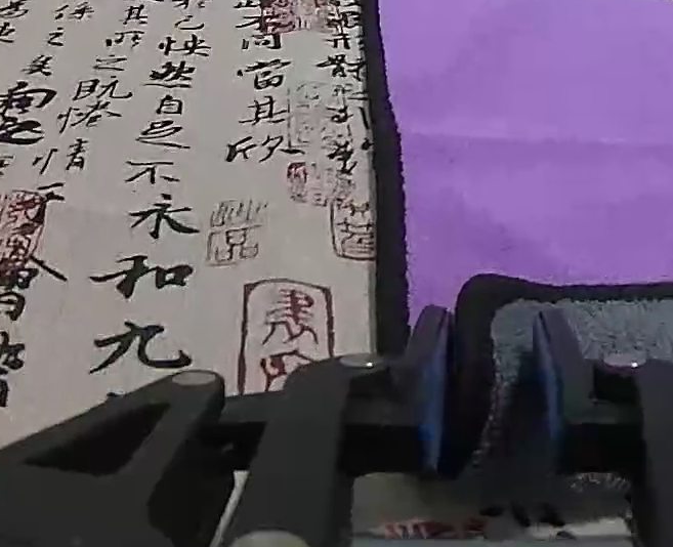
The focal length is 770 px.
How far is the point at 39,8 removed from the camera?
334 mm

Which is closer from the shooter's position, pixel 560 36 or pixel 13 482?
pixel 13 482

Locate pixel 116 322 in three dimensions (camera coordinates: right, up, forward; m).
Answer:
(-0.056, -0.013, 0.187)

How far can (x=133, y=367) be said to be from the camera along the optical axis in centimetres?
17.6

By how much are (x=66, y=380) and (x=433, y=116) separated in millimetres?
161

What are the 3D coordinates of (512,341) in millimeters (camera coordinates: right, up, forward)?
(33, -13, 144)

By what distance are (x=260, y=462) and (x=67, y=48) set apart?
0.271 metres

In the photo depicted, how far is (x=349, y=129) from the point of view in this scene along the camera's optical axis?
10.48 inches

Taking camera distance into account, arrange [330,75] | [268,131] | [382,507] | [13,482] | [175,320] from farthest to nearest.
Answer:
[330,75] → [268,131] → [175,320] → [382,507] → [13,482]

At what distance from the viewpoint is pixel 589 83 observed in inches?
11.82

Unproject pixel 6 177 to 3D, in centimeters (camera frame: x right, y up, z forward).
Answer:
(-10.7, 2.6, 23.0)

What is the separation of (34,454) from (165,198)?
153mm

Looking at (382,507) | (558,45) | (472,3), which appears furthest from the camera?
(472,3)

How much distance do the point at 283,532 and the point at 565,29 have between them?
0.335 meters

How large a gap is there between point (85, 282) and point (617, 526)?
0.142 meters

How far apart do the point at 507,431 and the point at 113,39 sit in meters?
0.251

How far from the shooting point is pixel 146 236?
0.213 meters

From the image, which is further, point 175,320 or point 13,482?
point 175,320

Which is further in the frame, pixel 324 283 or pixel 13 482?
pixel 324 283

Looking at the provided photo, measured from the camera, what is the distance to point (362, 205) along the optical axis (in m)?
0.233

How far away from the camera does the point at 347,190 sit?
0.238 meters

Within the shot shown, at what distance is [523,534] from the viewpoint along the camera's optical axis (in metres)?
0.144

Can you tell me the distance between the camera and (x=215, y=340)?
0.606 feet
